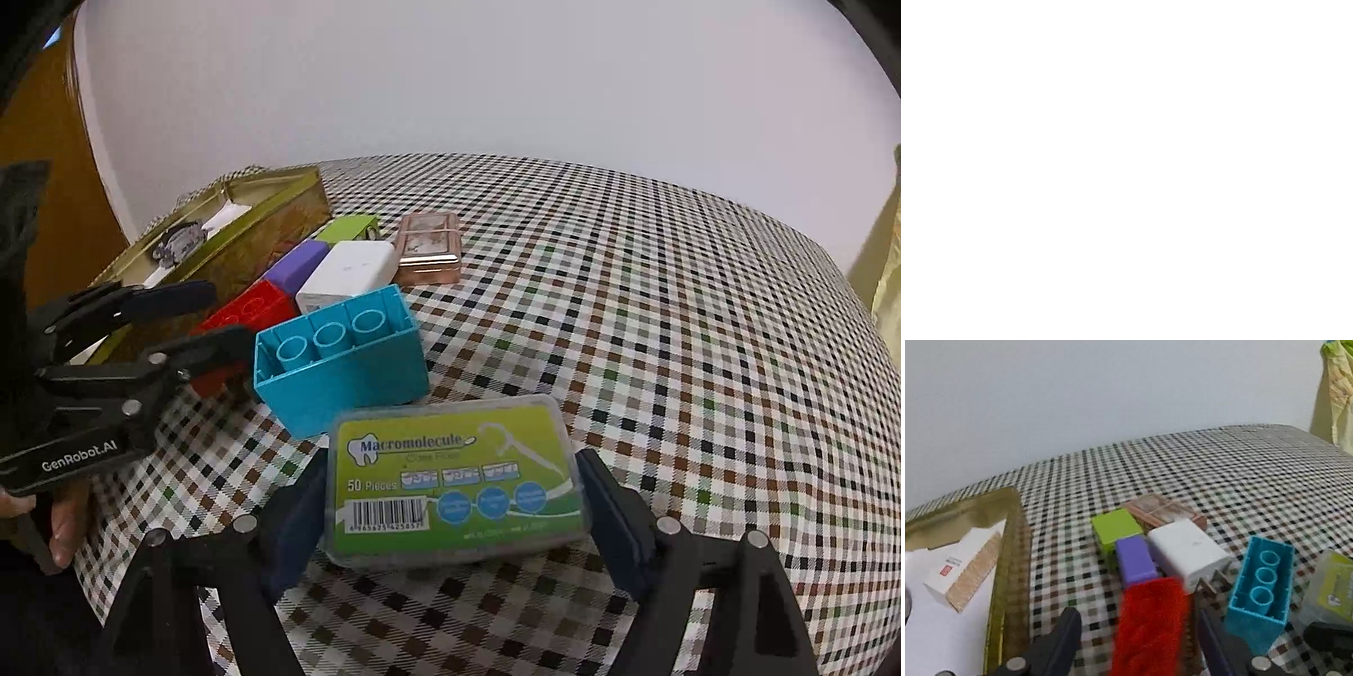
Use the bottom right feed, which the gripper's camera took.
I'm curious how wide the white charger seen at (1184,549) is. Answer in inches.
2.0
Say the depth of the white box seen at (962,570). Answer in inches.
6.7
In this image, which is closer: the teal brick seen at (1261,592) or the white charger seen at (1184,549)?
teal brick
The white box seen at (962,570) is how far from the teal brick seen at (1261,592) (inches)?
8.2
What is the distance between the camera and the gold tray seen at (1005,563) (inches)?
5.9
